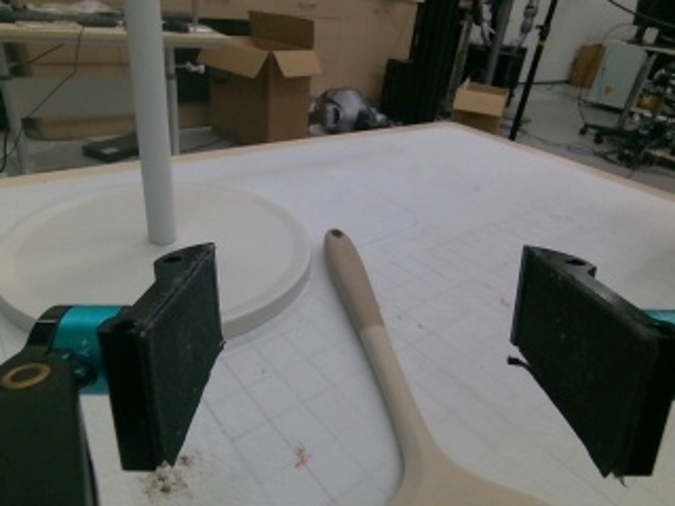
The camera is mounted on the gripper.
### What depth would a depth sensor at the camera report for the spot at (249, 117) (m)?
The spot at (249, 117) lies at roughly 2.46m from the camera.

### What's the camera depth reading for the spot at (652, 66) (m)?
From where the picture was taken, the spot at (652, 66) is about 3.91m away.

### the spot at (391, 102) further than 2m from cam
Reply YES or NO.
YES

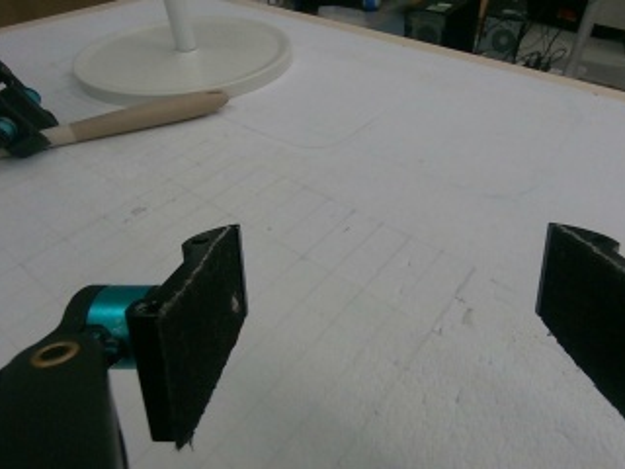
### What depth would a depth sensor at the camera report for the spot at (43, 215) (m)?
The spot at (43, 215) lies at roughly 0.27m from the camera.

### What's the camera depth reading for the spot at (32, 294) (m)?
From where the picture was taken, the spot at (32, 294) is about 0.22m away.

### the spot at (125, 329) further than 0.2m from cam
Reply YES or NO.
NO

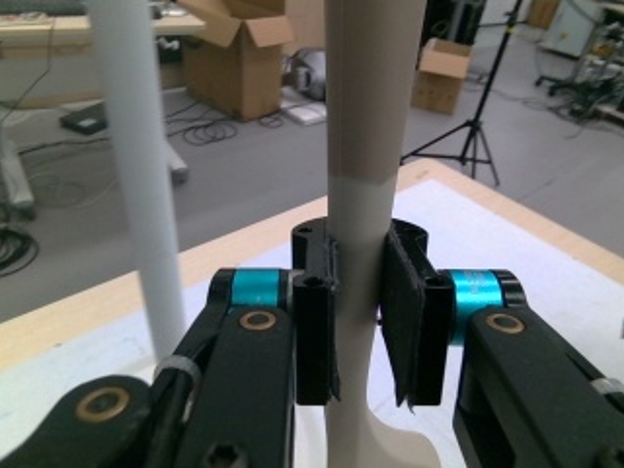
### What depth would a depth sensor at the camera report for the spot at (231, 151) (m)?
The spot at (231, 151) lies at roughly 2.11m from the camera.

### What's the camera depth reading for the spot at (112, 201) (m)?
From where the picture was taken, the spot at (112, 201) is about 1.66m away.

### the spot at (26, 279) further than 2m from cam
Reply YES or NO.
NO

